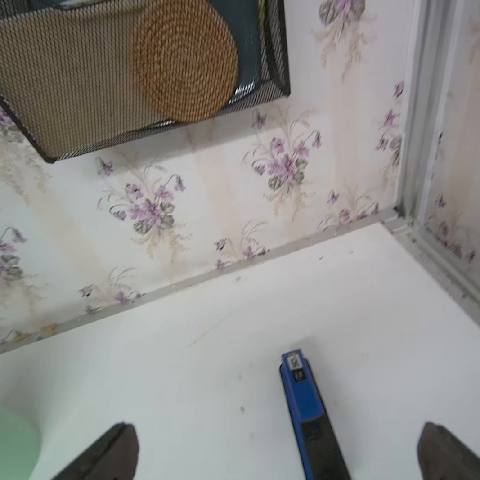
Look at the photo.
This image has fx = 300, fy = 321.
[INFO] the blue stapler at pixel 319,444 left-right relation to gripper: right
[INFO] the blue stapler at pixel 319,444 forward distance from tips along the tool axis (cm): 10.6
